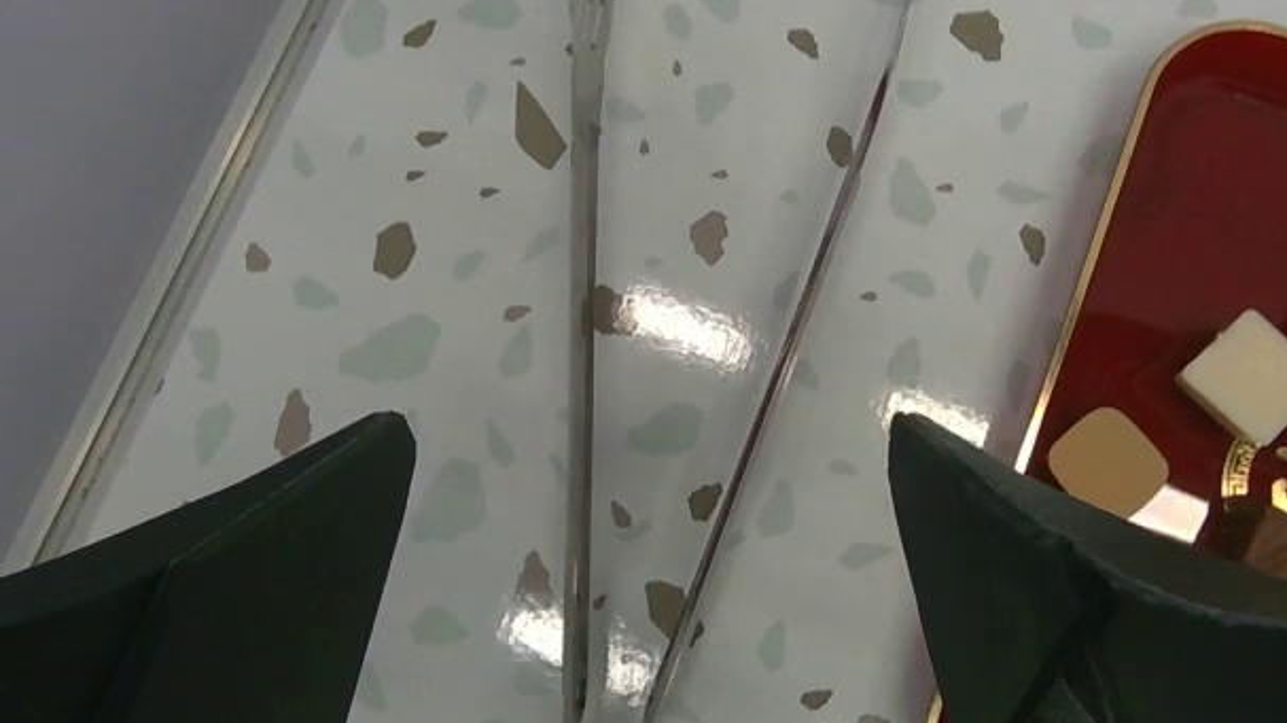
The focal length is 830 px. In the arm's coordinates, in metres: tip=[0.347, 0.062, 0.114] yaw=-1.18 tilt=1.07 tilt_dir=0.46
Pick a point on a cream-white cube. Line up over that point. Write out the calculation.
Cream-white cube: pixel (1256, 382)
Going straight down, the gripper lands at: (704, 451)
Offset right in the image ≈ 0.149 m
Offset up in the image ≈ 0.016 m
Image right, in the arm's axes = (cos(yaw), sin(yaw)) = (cos(-1.18), sin(-1.18)) = (0.381, -0.925)
Image up, in the arm's axes = (-sin(yaw), cos(yaw)) = (0.925, 0.381)
Move = offset right · image right + offset up · image up = 0.149 · (0.381, -0.925) + 0.016 · (0.925, 0.381) = (0.072, -0.132) m
Target = tip + move = (0.347, 0.062) + (0.072, -0.132) = (0.419, -0.070) m
Length of the move = √(0.072² + (-0.132)²) = 0.150 m
Lined up before moving (within 0.02 m)? 0.150 ≥ 0.02, so no
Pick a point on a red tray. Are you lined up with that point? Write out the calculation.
Red tray: pixel (1226, 213)
Going straight down, the gripper lands at: (704, 451)
Offset right in the image ≈ 0.157 m
Offset up in the image ≈ 0.068 m
Image right, in the arm's axes = (cos(yaw), sin(yaw)) = (cos(-1.18), sin(-1.18)) = (0.381, -0.925)
Image up, in the arm's axes = (-sin(yaw), cos(yaw)) = (0.925, 0.381)
Move = offset right · image right + offset up · image up = 0.157 · (0.381, -0.925) + 0.068 · (0.925, 0.381) = (0.123, -0.119) m
Target = tip + move = (0.347, 0.062) + (0.123, -0.119) = (0.470, -0.057) m
Length of the move = √(0.123² + (-0.119)²) = 0.171 m
Lined up (within 0.02 m)? 0.171 ≥ 0.02, so no
